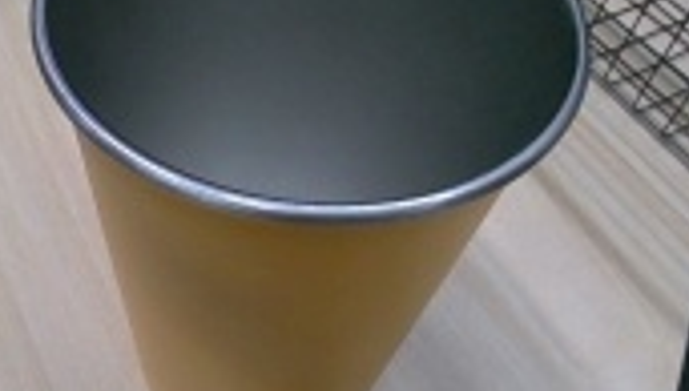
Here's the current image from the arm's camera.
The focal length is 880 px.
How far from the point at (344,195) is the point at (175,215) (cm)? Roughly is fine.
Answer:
9 cm
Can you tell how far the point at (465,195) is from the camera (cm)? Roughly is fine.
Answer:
12 cm
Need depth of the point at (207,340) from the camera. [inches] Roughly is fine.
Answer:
6 in
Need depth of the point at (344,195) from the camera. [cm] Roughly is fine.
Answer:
21 cm
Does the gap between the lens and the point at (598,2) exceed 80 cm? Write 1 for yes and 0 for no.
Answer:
0
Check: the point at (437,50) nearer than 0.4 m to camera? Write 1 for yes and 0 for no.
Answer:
1
